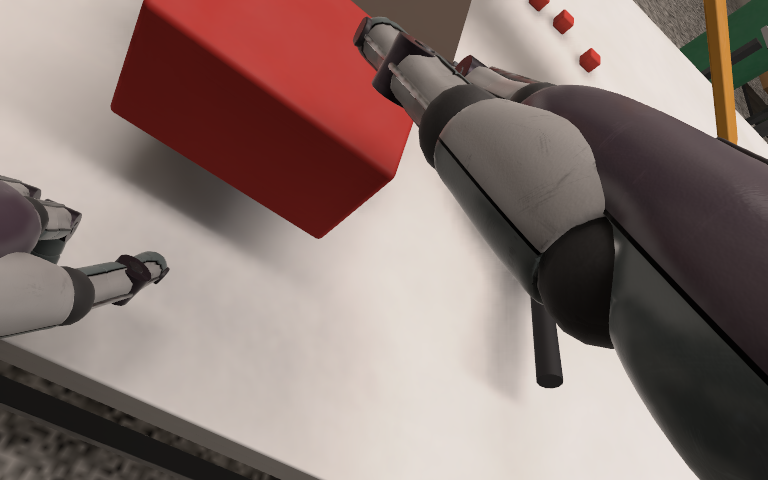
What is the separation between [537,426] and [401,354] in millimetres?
164

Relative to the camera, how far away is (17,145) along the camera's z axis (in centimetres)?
32.8

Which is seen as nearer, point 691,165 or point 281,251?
point 691,165

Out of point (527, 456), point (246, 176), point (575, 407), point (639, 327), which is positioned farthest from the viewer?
point (575, 407)

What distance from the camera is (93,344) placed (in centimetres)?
30.8

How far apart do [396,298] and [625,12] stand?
1053 mm

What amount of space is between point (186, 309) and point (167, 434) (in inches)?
34.78

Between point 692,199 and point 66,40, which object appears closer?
point 692,199

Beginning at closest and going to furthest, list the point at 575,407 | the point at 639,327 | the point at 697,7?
the point at 639,327 < the point at 575,407 < the point at 697,7

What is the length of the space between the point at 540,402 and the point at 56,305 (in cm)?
44.3

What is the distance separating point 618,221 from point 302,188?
249 mm

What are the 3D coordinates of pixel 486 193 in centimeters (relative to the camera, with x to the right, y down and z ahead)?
(1.9, -0.9, 9.8)

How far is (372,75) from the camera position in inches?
12.17

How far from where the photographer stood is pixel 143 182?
14.41 inches

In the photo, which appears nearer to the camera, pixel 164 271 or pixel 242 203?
pixel 164 271

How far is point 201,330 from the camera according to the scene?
1.142 ft

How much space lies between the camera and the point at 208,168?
0.319 m

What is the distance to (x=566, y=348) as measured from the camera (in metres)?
0.565

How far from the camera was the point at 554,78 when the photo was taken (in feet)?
2.689

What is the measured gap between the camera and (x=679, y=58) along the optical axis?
127.3 cm

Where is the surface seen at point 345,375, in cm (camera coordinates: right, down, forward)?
(-2.9, 10.3, 39.7)

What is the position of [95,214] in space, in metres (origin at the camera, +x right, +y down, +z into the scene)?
(-0.187, -0.017, 0.339)

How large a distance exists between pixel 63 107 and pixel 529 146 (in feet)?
1.194
